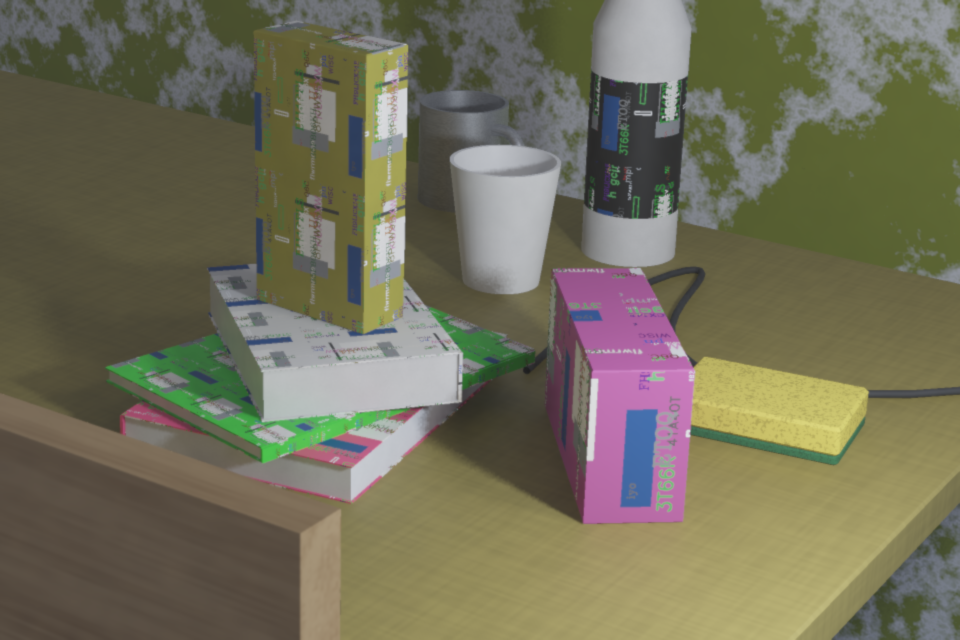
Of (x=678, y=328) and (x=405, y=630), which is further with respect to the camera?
(x=678, y=328)

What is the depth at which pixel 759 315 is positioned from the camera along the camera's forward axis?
143.7 centimetres

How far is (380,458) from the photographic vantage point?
3.806 ft

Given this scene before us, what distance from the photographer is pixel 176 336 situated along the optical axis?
1361mm

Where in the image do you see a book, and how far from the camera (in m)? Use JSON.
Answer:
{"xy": [329, 355], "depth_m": 1.162}

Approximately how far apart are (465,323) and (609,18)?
305 mm

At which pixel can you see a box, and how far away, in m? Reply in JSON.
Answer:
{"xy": [330, 173], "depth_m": 1.173}

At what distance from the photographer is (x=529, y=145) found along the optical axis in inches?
82.59

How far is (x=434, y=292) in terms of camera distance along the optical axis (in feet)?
4.789

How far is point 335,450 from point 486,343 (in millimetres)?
175

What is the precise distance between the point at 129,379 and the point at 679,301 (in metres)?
0.445

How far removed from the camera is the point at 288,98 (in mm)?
1177

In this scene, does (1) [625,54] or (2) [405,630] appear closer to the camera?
(2) [405,630]

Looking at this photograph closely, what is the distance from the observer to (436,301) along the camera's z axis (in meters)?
1.442

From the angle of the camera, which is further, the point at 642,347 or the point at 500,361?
the point at 500,361

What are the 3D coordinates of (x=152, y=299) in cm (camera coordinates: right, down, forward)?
(-24.3, -1.5, 142.7)

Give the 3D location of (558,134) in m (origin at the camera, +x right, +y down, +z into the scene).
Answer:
(0.085, -0.200, 2.073)

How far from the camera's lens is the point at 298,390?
1152 mm

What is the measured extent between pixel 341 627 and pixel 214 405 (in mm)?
222
